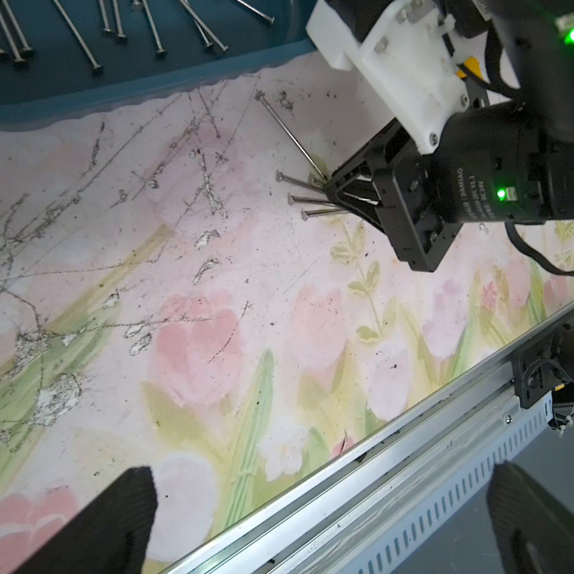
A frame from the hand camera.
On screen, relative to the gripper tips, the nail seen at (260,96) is higher.
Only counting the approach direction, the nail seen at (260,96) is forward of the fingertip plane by 22.3 centimetres.
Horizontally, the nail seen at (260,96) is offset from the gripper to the left.
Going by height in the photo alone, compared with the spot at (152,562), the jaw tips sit higher.
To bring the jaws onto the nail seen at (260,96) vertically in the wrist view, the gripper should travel 7.8 centimetres up.
